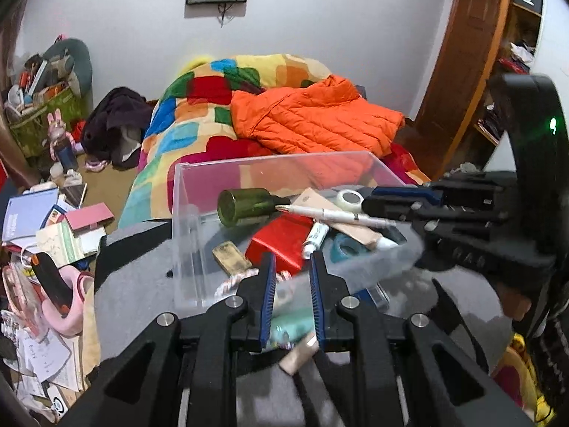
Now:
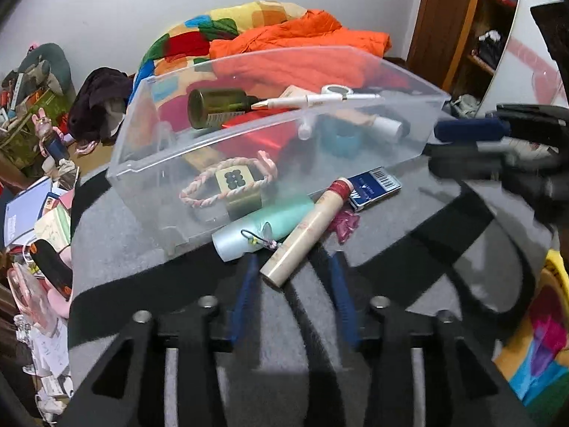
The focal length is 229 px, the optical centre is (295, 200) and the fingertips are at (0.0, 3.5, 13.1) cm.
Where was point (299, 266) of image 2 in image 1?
[306, 363]
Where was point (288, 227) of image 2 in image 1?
[300, 333]
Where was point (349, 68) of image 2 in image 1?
[362, 167]
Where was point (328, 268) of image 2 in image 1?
[325, 364]
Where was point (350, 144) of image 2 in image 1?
[354, 262]
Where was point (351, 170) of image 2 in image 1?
[352, 285]
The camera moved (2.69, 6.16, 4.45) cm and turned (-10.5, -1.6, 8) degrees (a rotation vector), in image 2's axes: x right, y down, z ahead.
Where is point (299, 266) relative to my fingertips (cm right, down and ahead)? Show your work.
Match in image 1: (306, 363)
Lens distortion: too large to triangulate
Estimated depth ~ 13.7 cm
Right of the camera ~ 0.3 cm
Down from the camera ~ 4.1 cm
From the fingertips = (right, down, depth) - fingertips = (0.3, 4.1, 13.7) - (0.0, 3.5, 13.1) = (0.3, 0.6, 0.6) cm
Between the fingers? yes
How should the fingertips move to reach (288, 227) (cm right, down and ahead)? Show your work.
Match in image 1: (300, 333)
Lens distortion: too large to triangulate
Estimated depth ~ 14.4 cm
Right of the camera = (x - centre x) * depth / focal length = (288 - 295) * 14.4 / 229 = -0.4 cm
Down from the camera = (y - centre y) * depth / focal length = (227 - 200) * 14.4 / 229 = 1.7 cm
From the fingertips = (right, down, depth) - fingertips = (-0.4, 1.7, 14.4) - (0.0, 3.5, 13.1) = (-0.4, -1.8, 1.3) cm
Between the fingers? no
